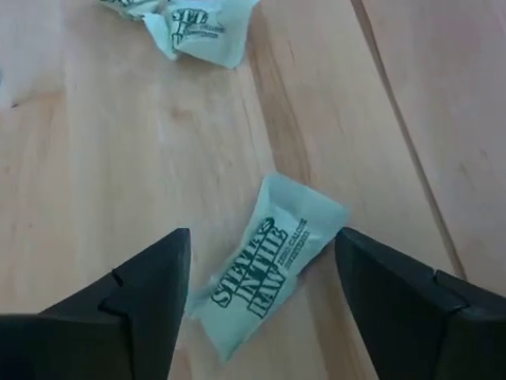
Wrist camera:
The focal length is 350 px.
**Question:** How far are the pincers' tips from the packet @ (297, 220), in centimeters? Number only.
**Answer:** 1.2

